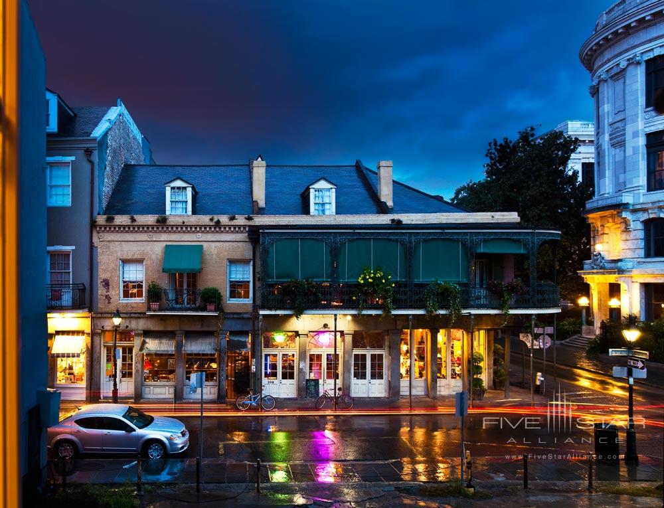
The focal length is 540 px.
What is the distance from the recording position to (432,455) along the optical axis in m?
16.3

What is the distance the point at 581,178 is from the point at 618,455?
51349mm

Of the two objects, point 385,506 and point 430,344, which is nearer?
point 385,506

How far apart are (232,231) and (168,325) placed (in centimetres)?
502

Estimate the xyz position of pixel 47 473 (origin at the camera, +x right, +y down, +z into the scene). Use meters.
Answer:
(-6.95, 5.35, 13.10)

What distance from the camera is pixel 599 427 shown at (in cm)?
1602

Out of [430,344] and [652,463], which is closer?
[652,463]

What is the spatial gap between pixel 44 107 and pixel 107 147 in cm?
1332

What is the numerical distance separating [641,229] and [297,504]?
111 feet

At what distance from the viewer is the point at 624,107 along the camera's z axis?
38000 mm

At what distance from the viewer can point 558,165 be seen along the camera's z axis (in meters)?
42.9

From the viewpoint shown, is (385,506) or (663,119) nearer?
(385,506)

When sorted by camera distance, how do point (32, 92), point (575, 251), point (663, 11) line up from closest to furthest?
point (32, 92) < point (663, 11) < point (575, 251)

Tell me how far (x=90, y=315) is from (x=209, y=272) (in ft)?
18.1

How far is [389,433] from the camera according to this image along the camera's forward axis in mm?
19000

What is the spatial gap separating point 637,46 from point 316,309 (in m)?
30.5

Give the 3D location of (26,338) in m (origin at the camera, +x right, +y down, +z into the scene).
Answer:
(-6.19, 1.71, 10.88)

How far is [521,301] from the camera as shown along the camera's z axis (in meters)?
23.8

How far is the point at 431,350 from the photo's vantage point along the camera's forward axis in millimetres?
24562

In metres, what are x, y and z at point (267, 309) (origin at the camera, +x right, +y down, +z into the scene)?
(-2.73, 2.37, 22.81)

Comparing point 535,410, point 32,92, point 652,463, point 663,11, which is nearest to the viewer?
point 32,92

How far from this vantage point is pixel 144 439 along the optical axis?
1547 centimetres

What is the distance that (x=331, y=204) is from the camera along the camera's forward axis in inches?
1016
